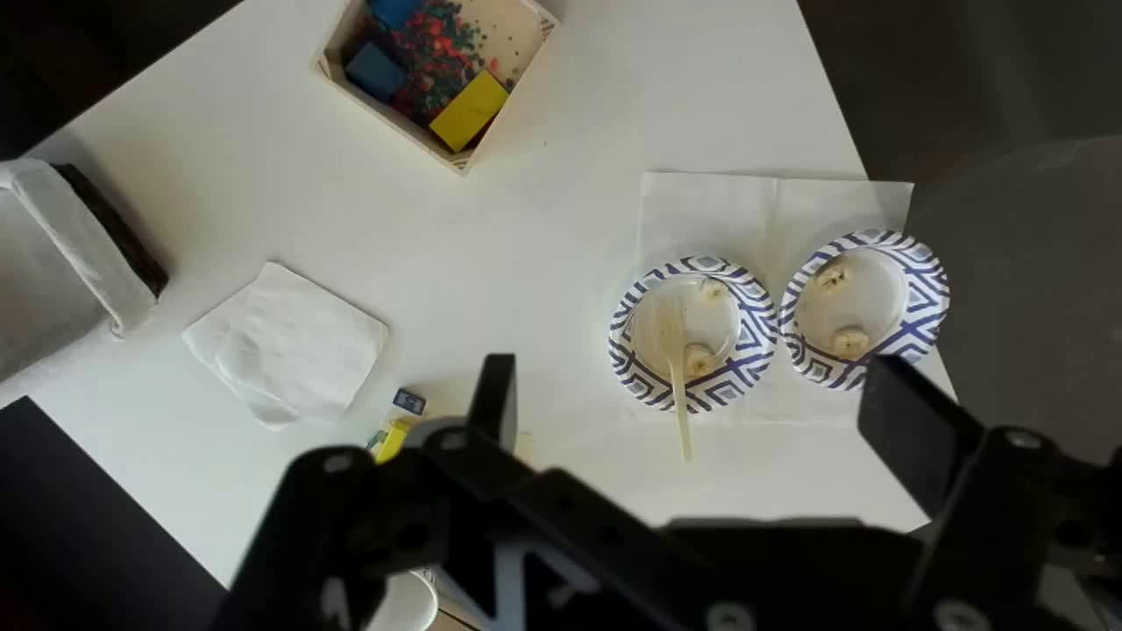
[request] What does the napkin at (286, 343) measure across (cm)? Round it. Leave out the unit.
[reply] 14
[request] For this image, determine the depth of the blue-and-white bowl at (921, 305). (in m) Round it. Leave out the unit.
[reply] 0.58
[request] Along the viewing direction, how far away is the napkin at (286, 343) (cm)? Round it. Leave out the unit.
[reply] 59
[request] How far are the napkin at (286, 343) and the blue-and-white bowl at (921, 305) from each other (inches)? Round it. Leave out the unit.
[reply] 23
